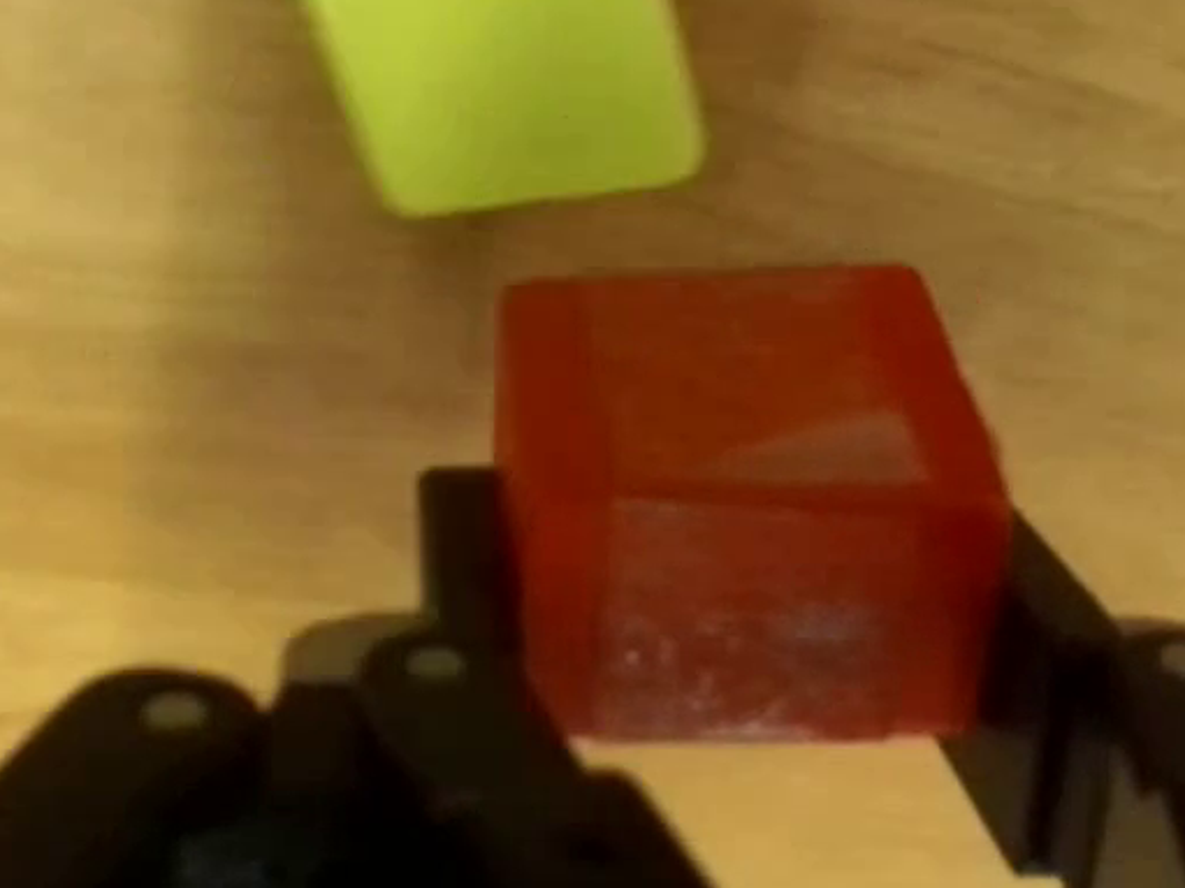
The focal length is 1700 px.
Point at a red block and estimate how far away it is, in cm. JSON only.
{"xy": [754, 495], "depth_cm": 13.3}
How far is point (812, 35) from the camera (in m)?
0.182
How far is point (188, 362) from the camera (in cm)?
19.8
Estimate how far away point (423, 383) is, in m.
0.201
